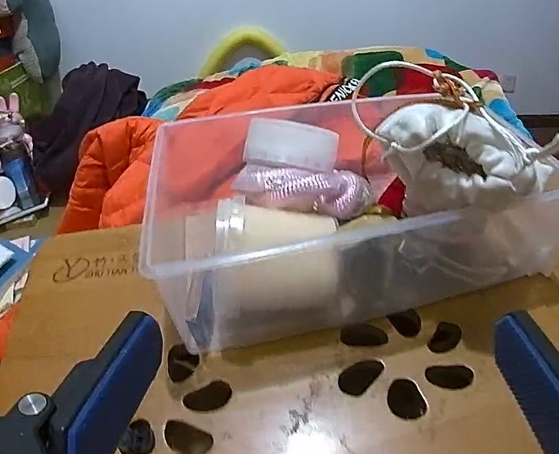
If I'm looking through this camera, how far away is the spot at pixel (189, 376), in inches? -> 9 inches
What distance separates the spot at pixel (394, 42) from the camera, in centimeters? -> 174 centimeters
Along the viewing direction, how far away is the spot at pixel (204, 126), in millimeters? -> 311 millimeters
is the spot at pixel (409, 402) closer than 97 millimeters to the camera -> nope
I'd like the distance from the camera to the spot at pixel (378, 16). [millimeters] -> 1666 millimeters
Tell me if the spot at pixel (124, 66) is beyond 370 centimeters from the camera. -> nope
